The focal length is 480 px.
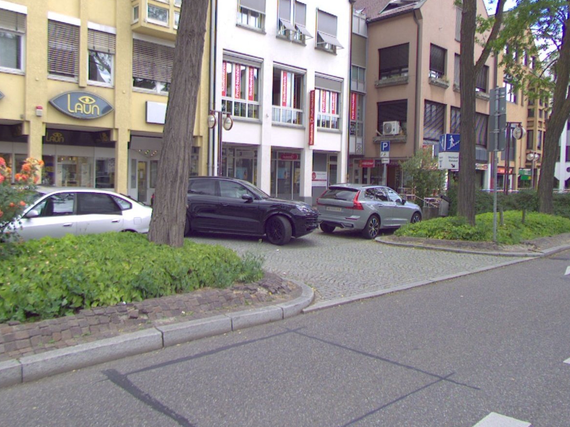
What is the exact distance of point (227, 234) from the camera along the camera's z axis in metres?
14.0

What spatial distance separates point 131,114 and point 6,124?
4567 mm

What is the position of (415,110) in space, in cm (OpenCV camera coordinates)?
(763, -584, 2888)

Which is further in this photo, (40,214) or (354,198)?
(354,198)

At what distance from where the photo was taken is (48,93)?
15921 mm

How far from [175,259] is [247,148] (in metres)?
20.3

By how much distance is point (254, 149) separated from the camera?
24.0 meters

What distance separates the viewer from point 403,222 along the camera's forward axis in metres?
14.8

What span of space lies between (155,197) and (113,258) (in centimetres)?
156

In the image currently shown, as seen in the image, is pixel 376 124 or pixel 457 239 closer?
pixel 457 239

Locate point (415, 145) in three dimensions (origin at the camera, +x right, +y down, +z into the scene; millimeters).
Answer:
(7614, -3854, 28916)

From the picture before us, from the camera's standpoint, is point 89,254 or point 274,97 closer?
point 89,254

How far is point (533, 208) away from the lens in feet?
59.3

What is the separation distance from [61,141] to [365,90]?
19.0m

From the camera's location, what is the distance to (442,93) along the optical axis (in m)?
30.2

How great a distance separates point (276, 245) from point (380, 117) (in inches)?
800

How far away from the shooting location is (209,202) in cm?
1291

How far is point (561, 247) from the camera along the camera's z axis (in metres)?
12.9

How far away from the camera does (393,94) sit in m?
29.8

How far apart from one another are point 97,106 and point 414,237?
1173 cm

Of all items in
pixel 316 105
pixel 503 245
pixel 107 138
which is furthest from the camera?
pixel 316 105

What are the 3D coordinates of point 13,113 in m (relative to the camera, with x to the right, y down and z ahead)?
(-9.00, -3.17, 15.17)

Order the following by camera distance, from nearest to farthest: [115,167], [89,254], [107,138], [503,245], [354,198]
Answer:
[89,254], [503,245], [354,198], [115,167], [107,138]
